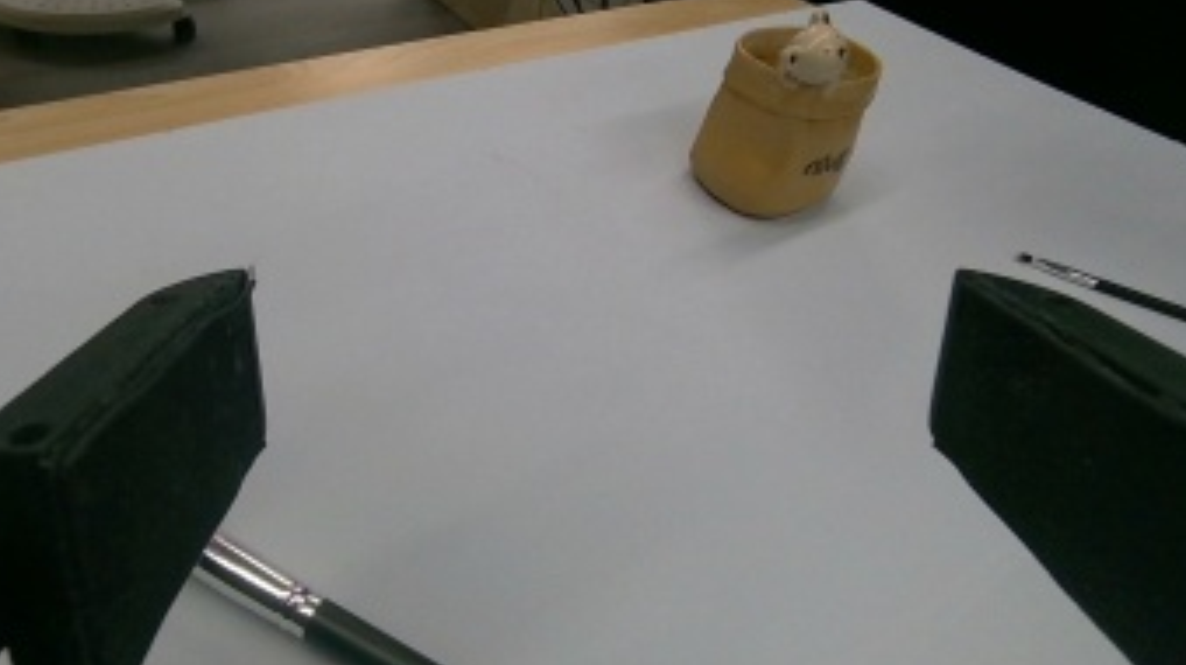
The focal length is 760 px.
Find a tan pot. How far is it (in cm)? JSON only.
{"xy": [778, 134], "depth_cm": 37.1}
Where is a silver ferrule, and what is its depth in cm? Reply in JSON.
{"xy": [257, 586], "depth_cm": 22.3}
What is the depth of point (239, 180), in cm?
38.3
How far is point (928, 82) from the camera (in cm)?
55.7
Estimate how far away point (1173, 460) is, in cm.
6.2
